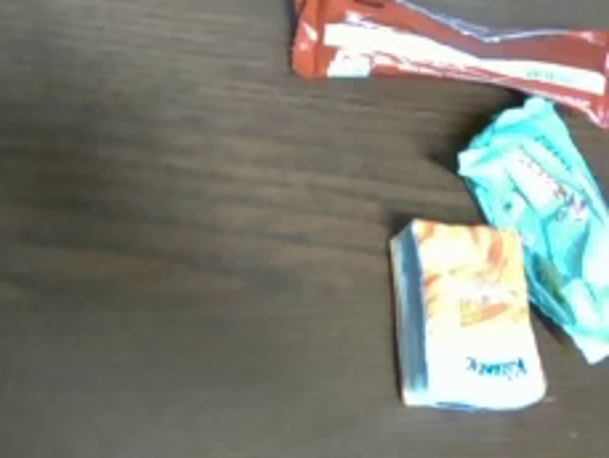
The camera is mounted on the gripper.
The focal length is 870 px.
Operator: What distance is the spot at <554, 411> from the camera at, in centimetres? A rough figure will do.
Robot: Approximately 37 centimetres.
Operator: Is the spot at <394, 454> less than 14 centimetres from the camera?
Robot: No
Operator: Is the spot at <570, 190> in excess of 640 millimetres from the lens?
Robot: No
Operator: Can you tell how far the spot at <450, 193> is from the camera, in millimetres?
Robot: I'd estimate 402 millimetres.
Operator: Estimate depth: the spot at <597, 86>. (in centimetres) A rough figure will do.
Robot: 43 centimetres from the camera.
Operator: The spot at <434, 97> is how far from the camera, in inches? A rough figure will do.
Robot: I'd say 17 inches.
